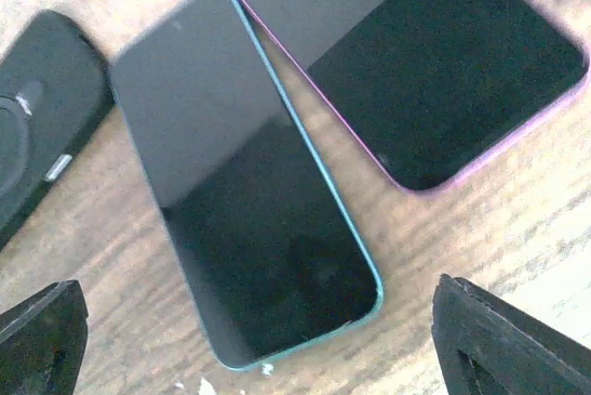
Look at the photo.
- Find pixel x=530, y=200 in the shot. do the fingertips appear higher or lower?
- The fingertips are lower in the shot.
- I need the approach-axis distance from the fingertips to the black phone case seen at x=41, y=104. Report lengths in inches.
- The black phone case seen at x=41, y=104: 5.1 inches.
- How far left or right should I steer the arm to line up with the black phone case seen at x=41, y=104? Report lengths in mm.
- Estimate: 109 millimetres left.
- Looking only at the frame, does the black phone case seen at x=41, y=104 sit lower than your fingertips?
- No.
